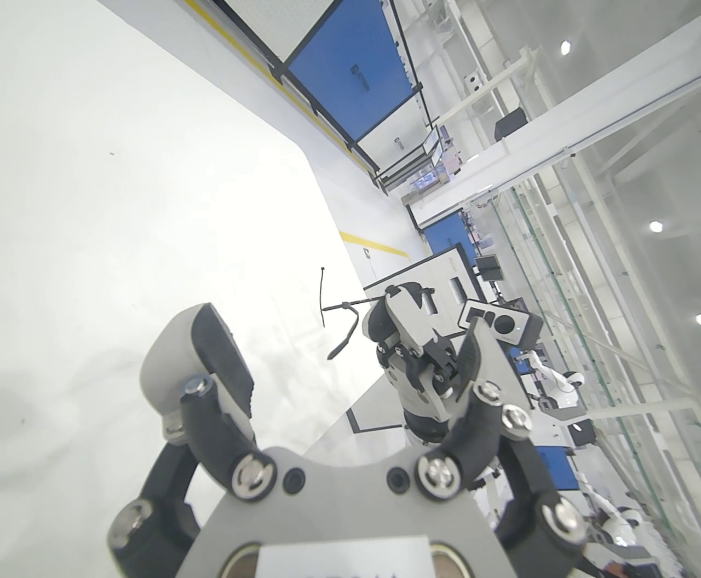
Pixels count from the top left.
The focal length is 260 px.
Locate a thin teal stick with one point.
The camera can't see the thin teal stick from here.
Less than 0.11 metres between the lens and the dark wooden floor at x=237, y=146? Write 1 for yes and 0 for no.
This image doesn't seem to have a dark wooden floor in it.
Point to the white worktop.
x=137, y=192
